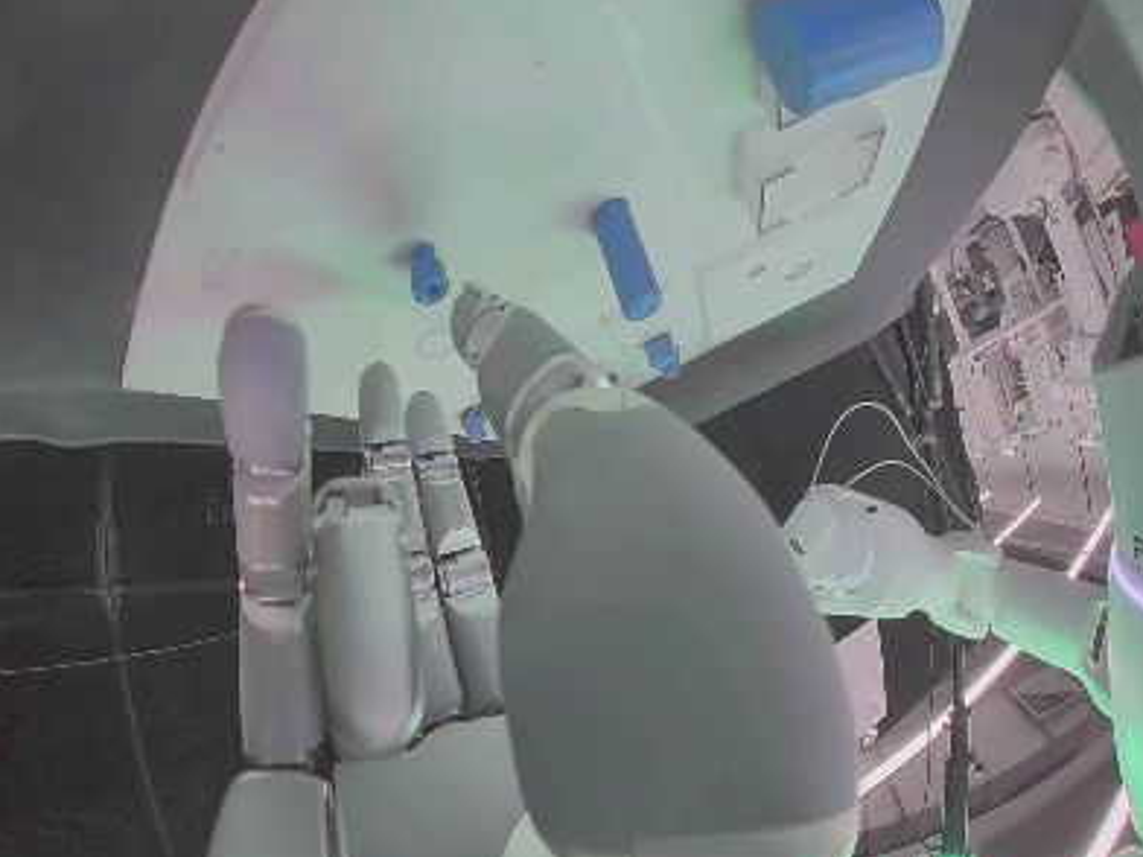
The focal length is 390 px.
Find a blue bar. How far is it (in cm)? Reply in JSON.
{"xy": [637, 284], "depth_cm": 13.4}
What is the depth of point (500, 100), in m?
0.099
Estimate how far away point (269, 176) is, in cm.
9.0
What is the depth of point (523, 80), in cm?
9.5
